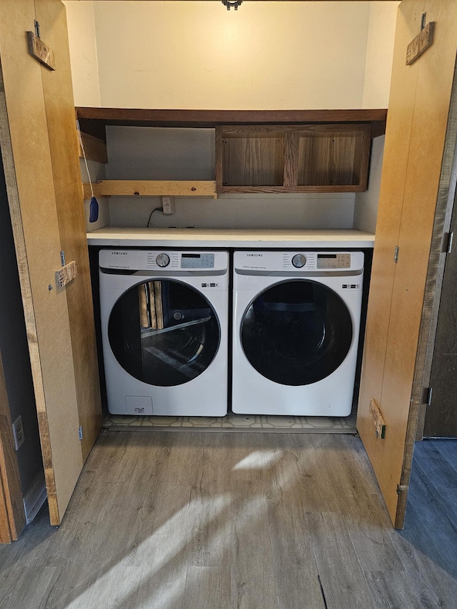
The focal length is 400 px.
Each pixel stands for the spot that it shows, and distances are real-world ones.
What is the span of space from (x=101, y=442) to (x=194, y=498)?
616 millimetres

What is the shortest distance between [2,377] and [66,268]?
453mm

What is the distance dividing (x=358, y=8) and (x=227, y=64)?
2.61ft

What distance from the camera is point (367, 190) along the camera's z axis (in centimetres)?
237

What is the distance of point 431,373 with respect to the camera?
1.93 meters

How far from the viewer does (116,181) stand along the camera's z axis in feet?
7.47

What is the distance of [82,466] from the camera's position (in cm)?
179

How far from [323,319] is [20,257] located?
1376 millimetres

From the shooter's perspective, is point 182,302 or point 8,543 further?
point 182,302

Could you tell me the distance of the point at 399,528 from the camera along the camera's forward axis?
4.86 feet

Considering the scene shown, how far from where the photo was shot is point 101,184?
2241 mm

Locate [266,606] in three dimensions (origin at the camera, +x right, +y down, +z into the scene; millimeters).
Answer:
(115, 908, 1200)

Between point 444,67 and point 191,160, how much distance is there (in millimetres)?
1621

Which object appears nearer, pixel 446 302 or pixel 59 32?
pixel 59 32

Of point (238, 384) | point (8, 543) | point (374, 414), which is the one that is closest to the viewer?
point (8, 543)

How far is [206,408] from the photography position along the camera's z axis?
6.99 ft

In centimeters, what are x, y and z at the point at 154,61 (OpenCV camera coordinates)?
(-44, -143, 240)

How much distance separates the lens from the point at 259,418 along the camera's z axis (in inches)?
86.3

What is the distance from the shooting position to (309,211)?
2622 mm

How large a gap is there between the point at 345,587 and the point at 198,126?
2354 mm

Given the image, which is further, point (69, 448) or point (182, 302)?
point (182, 302)

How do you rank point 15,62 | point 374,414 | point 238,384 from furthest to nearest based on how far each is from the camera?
1. point 238,384
2. point 374,414
3. point 15,62

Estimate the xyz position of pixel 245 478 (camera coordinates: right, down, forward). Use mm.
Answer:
(72, 757, 1747)
